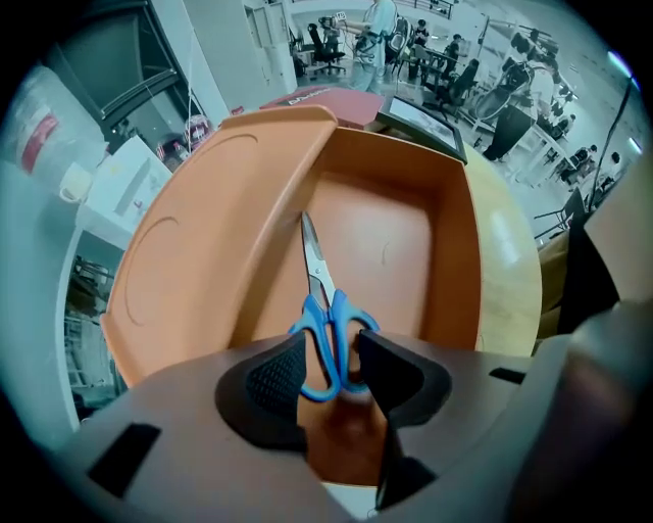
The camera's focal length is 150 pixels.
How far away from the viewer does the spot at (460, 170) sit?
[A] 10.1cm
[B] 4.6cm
A
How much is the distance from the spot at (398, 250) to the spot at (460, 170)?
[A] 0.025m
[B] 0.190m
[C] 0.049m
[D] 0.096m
D
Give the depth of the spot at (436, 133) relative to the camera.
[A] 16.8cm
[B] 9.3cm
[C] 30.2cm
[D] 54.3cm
A
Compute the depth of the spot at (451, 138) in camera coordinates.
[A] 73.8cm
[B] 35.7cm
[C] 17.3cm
C
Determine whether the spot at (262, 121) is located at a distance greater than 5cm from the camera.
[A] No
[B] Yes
B
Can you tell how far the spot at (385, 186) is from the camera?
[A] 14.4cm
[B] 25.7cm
A
